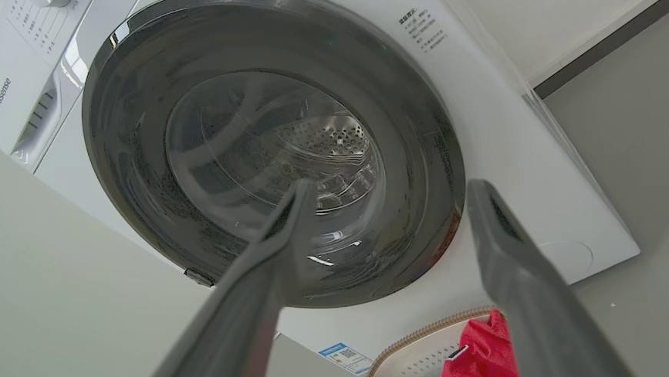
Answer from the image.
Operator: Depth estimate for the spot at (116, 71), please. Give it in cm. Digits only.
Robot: 44.2
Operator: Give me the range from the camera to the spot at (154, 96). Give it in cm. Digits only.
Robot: 47.7
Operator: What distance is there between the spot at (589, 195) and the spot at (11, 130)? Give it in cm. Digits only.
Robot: 80.6
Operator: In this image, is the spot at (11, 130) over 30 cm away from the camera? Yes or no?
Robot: yes
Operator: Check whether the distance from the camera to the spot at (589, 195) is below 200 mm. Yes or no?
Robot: no
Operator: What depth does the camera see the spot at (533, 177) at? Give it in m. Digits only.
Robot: 0.465
